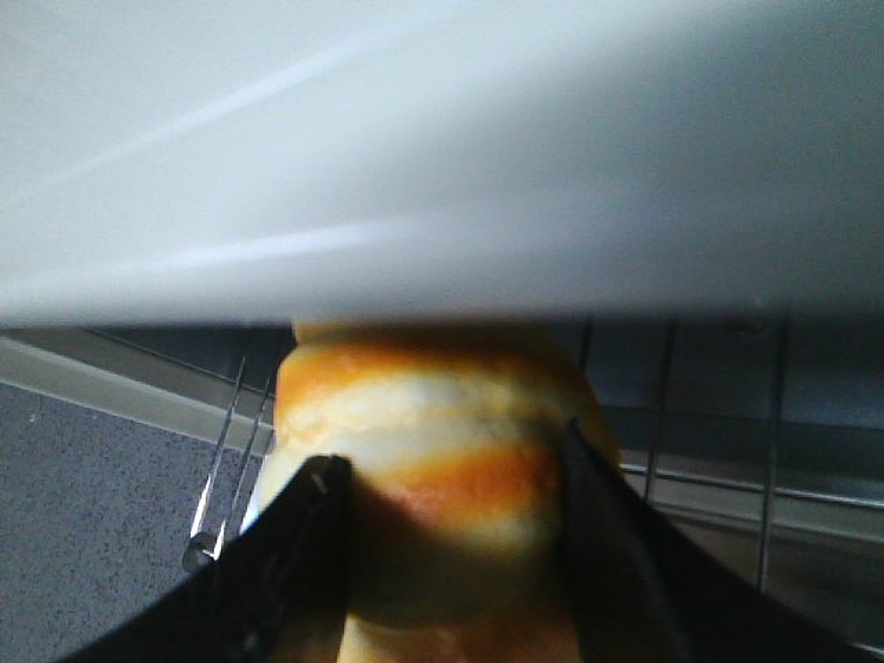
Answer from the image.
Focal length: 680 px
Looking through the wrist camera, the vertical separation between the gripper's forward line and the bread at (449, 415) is 0.024 metres up.
